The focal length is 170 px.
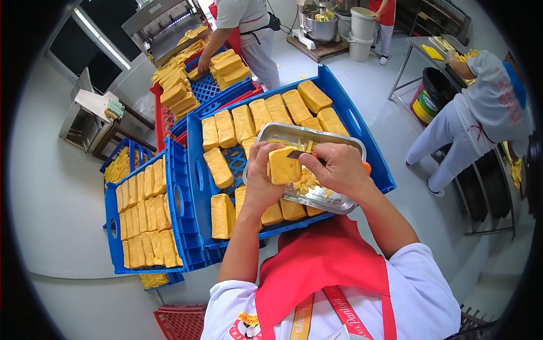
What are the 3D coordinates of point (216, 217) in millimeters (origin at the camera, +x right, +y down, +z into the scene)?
(-179, 128, 494)

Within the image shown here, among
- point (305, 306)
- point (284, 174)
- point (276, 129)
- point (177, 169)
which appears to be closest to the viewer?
point (305, 306)

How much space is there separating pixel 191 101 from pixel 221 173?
476 mm

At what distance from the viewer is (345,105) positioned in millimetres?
499

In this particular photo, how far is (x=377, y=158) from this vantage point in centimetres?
41.1

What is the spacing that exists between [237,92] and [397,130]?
1.58 metres

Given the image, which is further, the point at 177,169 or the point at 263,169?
the point at 177,169

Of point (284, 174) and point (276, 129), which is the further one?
point (276, 129)

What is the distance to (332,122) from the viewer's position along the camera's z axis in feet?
1.69

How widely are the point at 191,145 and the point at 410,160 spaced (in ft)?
5.36

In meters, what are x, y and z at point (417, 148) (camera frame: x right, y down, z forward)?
(1.245, -0.232, 1.136)

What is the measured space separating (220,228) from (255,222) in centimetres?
20.4

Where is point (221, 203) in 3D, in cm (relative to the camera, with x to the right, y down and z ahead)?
(-16.3, 8.5, 50.2)

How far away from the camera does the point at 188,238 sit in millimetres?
535

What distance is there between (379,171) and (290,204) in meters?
0.26

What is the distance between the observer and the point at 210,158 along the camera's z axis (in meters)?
0.55

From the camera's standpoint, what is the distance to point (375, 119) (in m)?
1.53

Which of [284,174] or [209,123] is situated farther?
[209,123]

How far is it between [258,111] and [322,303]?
574 mm

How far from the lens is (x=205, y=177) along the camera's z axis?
56.9 cm

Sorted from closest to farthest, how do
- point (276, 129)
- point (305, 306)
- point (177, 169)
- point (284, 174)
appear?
point (305, 306), point (284, 174), point (276, 129), point (177, 169)

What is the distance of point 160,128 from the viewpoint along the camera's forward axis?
0.90m

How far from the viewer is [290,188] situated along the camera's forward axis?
0.47 m
